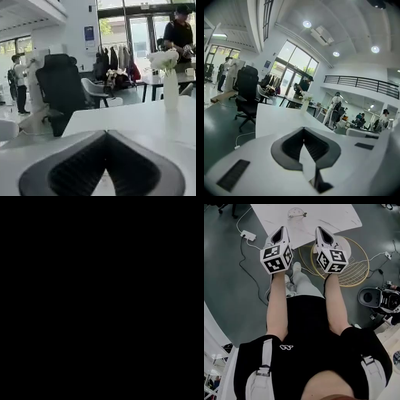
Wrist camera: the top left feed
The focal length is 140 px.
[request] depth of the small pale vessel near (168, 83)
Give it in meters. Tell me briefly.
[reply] From the viewpoint of this photo, the small pale vessel near (168, 83) is 0.594 m away.
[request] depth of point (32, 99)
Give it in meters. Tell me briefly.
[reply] From the viewpoint of this photo, point (32, 99) is 4.224 m away.
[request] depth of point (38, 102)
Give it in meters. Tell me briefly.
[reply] From the viewpoint of this photo, point (38, 102) is 4.212 m away.
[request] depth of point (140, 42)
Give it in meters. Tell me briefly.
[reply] From the viewpoint of this photo, point (140, 42) is 3.977 m away.
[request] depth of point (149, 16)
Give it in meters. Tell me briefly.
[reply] From the viewpoint of this photo, point (149, 16) is 3.698 m away.
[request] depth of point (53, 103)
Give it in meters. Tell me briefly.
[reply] From the viewpoint of this photo, point (53, 103) is 1.397 m away.
